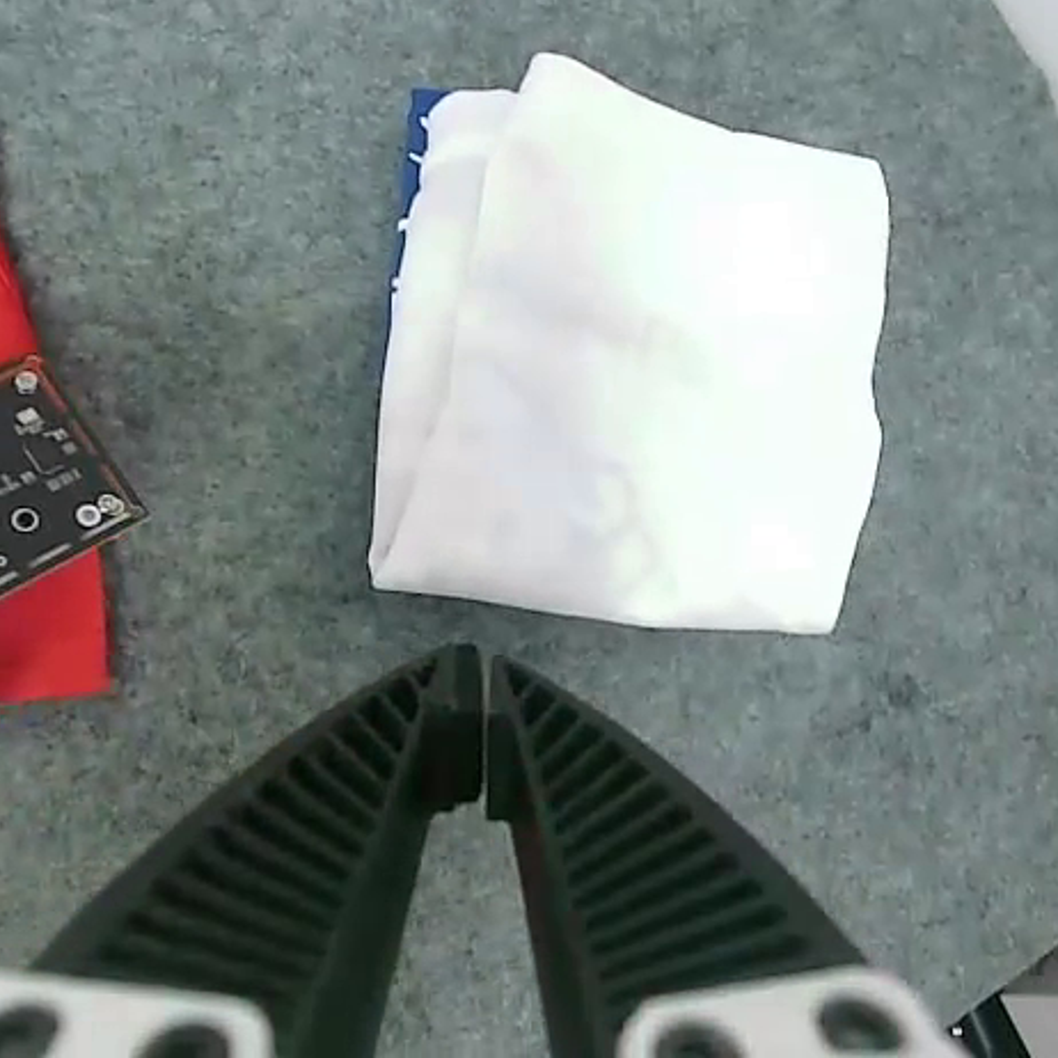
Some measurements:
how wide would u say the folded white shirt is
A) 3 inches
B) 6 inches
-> B
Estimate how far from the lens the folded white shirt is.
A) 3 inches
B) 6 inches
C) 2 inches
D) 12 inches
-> D
